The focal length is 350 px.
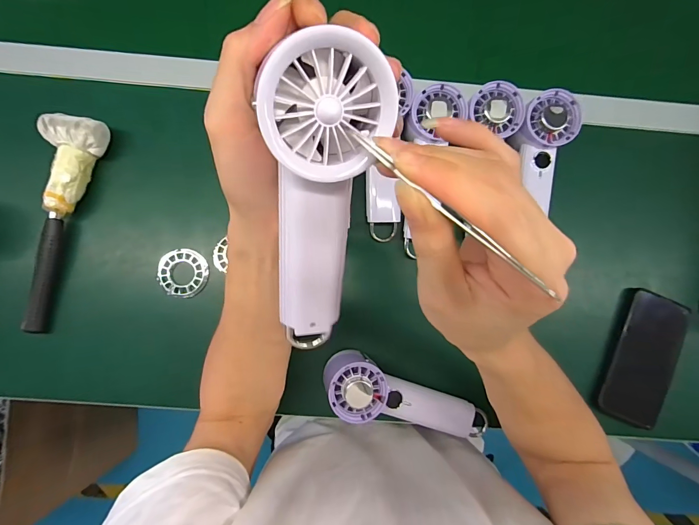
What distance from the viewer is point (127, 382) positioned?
0.418 metres

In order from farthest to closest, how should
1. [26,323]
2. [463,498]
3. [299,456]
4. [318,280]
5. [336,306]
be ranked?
[26,323], [299,456], [463,498], [336,306], [318,280]

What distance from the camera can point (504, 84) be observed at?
395 mm

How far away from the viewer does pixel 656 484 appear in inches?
54.69

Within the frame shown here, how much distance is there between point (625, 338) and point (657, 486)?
151.4cm

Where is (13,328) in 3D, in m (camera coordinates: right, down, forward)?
(-0.401, 0.078, 0.418)

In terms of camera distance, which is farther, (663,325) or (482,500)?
(663,325)

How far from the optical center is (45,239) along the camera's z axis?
1.352 feet

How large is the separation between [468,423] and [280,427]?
0.937ft

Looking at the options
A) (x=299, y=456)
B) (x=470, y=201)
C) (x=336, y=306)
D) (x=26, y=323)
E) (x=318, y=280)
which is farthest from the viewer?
(x=26, y=323)

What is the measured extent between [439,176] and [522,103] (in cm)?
34.0

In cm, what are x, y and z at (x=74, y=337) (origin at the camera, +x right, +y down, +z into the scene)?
(-33.1, 9.0, 42.2)

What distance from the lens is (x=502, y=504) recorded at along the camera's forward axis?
301 mm

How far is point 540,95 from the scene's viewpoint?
397mm

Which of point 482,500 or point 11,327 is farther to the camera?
point 11,327

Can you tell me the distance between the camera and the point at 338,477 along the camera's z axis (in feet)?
1.009

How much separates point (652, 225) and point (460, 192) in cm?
51.1

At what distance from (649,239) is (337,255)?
0.493 m

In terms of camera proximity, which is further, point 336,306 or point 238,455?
point 238,455

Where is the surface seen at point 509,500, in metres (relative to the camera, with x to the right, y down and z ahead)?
(0.141, 0.210, 0.310)

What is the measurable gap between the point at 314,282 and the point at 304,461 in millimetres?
215

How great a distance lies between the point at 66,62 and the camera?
1.895 ft

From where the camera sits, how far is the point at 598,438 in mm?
315
